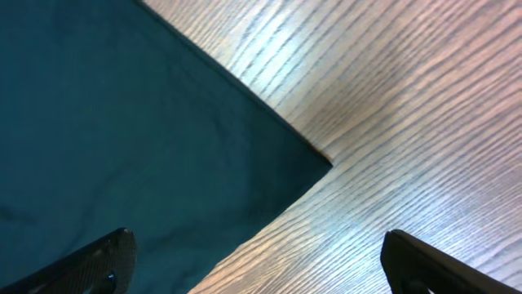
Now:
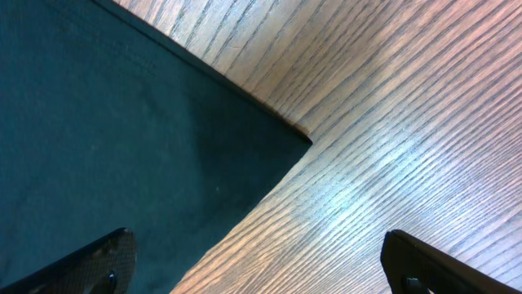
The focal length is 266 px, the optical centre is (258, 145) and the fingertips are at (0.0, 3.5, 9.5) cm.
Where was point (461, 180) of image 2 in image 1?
[453, 212]
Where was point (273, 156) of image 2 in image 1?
[302, 172]
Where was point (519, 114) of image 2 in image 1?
[496, 163]
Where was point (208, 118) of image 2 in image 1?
[256, 139]
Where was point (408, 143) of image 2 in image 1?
[408, 175]
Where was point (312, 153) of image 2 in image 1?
[332, 174]
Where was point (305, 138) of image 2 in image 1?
[327, 162]
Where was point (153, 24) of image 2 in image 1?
[229, 69]
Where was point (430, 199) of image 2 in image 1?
[426, 226]
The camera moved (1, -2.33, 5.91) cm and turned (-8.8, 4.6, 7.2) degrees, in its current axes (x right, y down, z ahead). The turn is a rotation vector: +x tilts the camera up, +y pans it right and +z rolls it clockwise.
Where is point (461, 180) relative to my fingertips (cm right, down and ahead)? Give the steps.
Same point in image 1: (453, 212)
Lens distortion: small
Without the rotation = (453, 212) rotated by (8.8, -4.6, -7.2) degrees = (423, 146)
Parallax in x = 423 - 461 = -38 px
Pixels from centre = 423 - 258 = 165 px
Depth = (focal length * move right - pixels from centre * move ahead) / parallax = (266 * 1 - 165 * 5.91) / (-38) = (266 - 975.15) / (-38) = -709.15 / (-38) = 18.7 cm
Right of the camera ~ 14.5 cm
Down from the camera ~ 2.4 cm
From the fingertips = (right, down, depth) - fingertips = (14.5, 2.4, 18.7) - (0.0, 3.5, 9.5) = (14.5, -1.1, 9.2) cm
Between the fingers? no
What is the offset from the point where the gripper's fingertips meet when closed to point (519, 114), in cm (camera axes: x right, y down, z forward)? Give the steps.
Same point in image 1: (496, 163)
Lens distortion: small
Without the rotation = (496, 163) rotated by (8.8, -4.6, -7.2) degrees = (460, 95)
Parallax in x = 460 - 519 = -59 px
Pixels from centre = 460 - 258 = 202 px
Depth = (focal length * move right - pixels from centre * move ahead) / parallax = (266 * 1 - 202 * 5.91) / (-59) = (266 - 1193.82) / (-59) = -927.82 / (-59) = 15.7 cm
Right of the camera ~ 15.6 cm
Down from the camera ~ -1.9 cm
From the fingertips = (right, down, depth) - fingertips = (15.6, -1.9, 15.7) - (0.0, 3.5, 9.5) = (15.6, -5.4, 6.2) cm
Between the fingers? no
